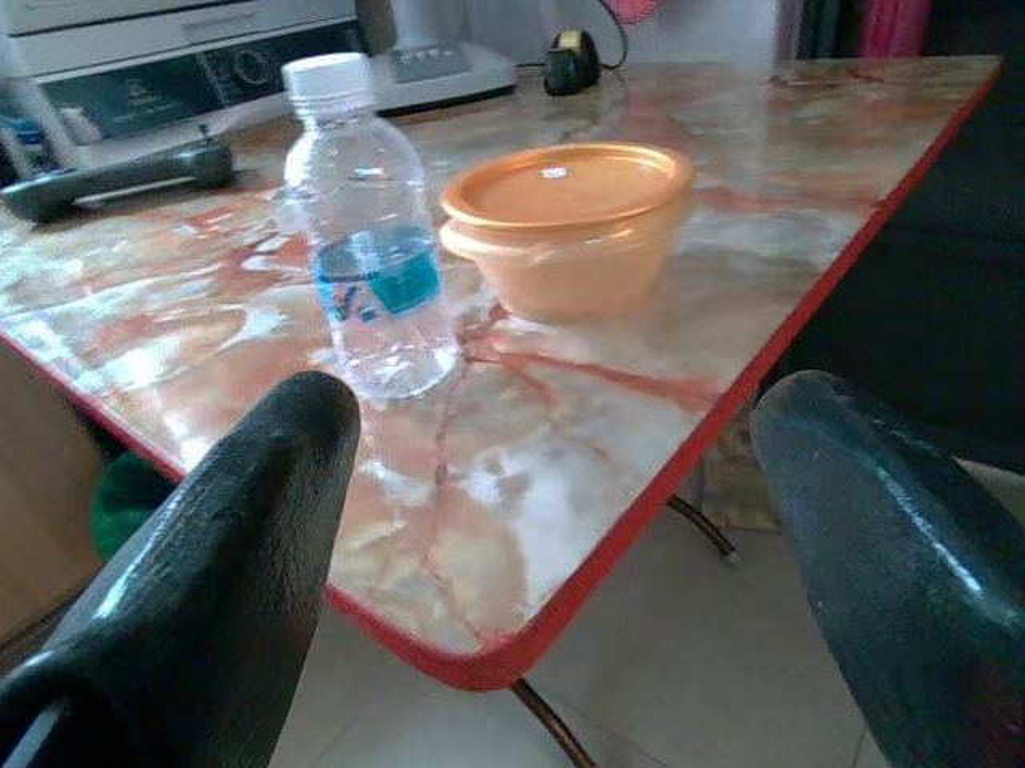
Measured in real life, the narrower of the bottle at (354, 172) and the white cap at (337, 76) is the white cap.
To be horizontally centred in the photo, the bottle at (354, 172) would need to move right.
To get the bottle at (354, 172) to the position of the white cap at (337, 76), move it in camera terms 3mm to the left, 30mm up and 11mm back.
